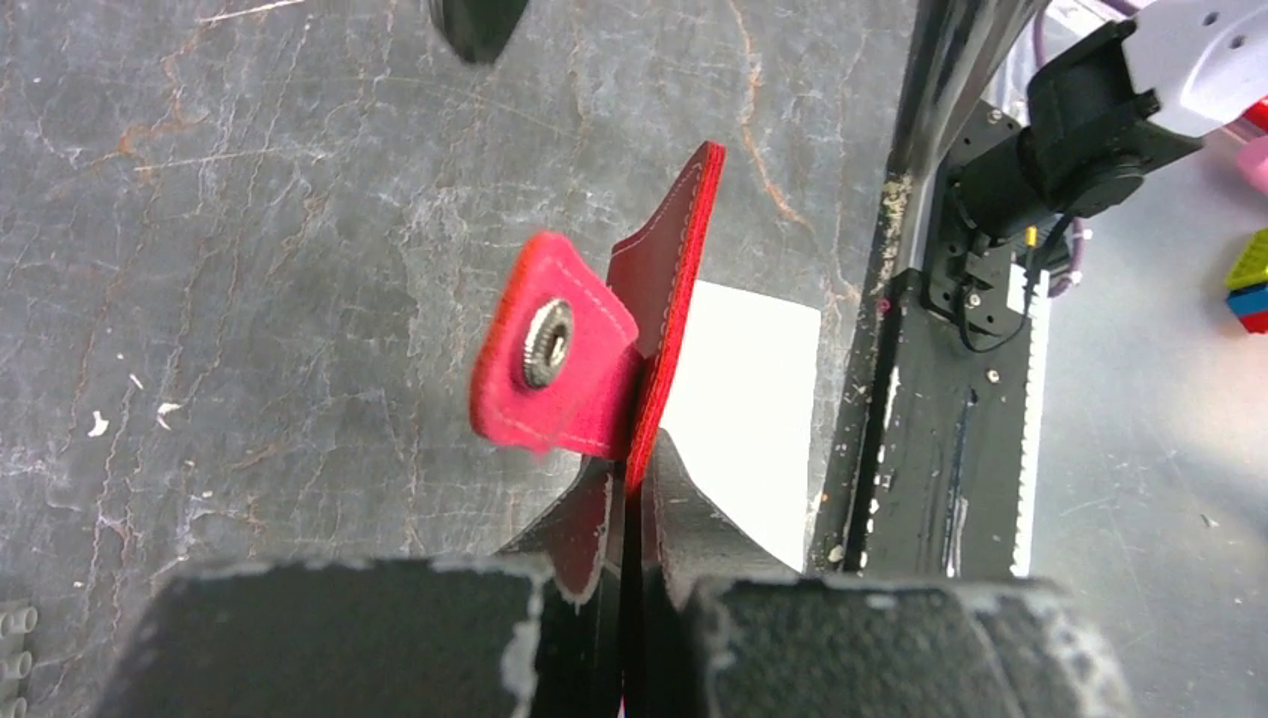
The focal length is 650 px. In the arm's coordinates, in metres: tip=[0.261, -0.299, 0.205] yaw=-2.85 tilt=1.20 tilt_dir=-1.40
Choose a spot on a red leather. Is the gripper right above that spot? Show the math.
Red leather: at (604, 395)
Going straight down, the gripper lands at: (528, 507)
Gap right in the picture ≈ -0.017 m, after correcting for the viewing angle (in raw pixels, the point is right of the landing spot)
Gap up in the picture ≈ 0.000 m
Picture right, in the arm's axes = (cos(yaw), sin(yaw)) = (cos(-2.85), sin(-2.85)) = (-0.958, -0.287)
Picture up, in the arm's axes = (-sin(yaw), cos(yaw)) = (0.287, -0.958)
Move = gap right × picture right + gap up × picture up = -0.017 × (-0.958, -0.287) + 0.000 × (0.287, -0.958) = (0.016, 0.005) m
New position = tip + move = (0.261, -0.299) + (0.016, 0.005) = (0.277, -0.294) m
Distance to move = √(0.016² + 0.005²) = 0.017 m
Lined up (within 0.02 m)? 0.017 < 0.02, so yes
